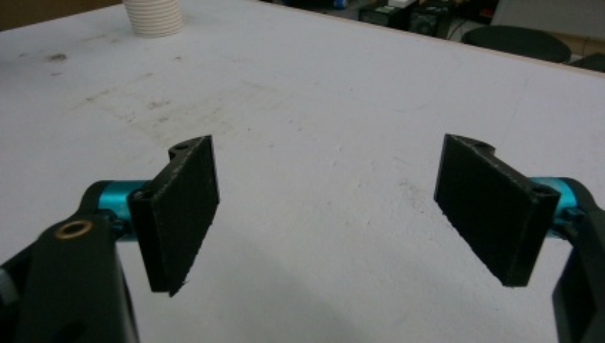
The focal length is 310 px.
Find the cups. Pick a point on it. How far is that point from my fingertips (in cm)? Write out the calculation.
Where the fingertips would meet: at (326, 189), depth ≈ 11.2 cm
Cups: at (153, 17), depth ≈ 43.2 cm
Ahead = object depth - fingertip depth = 43.2 - 11.2 = 32.0 cm
Right of the fingertips ≈ -21.8 cm
Down from the fingertips ≈ -22.1 cm
Straight-line distance = sqrt(ahead^2 + right^2 + down^2) = sqrt(32.0^2 + (-21.8)^2 + (-22.1)^2) = 44.6 cm
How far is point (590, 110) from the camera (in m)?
0.289
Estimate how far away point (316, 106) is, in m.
0.299
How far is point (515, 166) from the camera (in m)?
0.233
